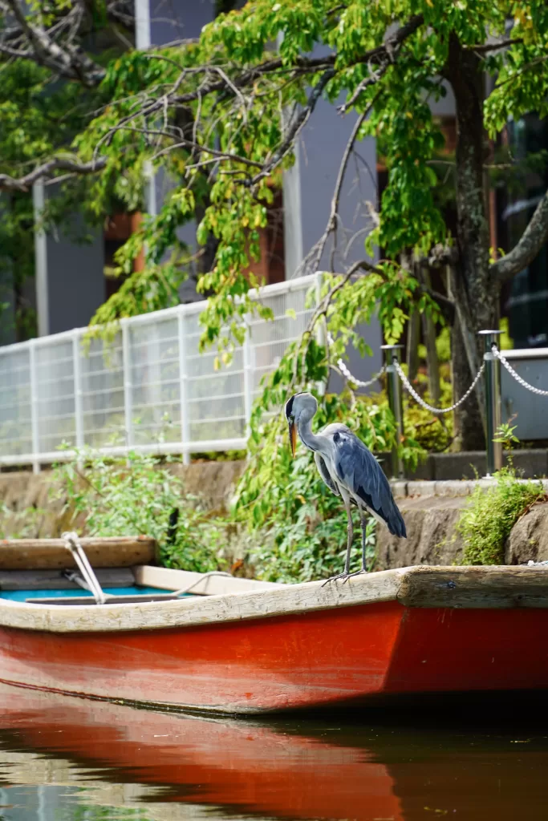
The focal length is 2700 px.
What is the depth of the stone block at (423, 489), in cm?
1735.9
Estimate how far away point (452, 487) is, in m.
16.781
